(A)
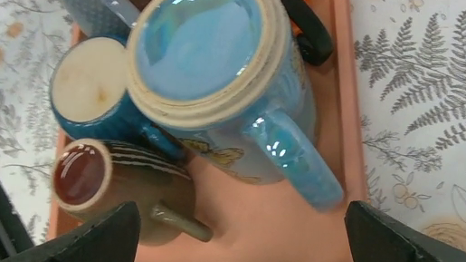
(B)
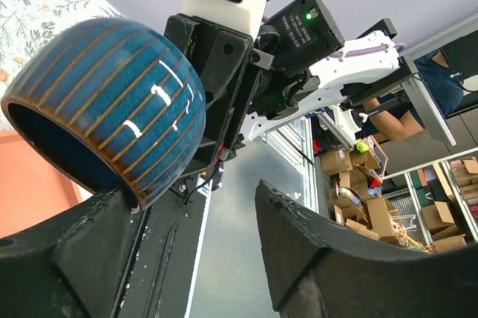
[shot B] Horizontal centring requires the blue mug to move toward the right.
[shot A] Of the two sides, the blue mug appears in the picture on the left.
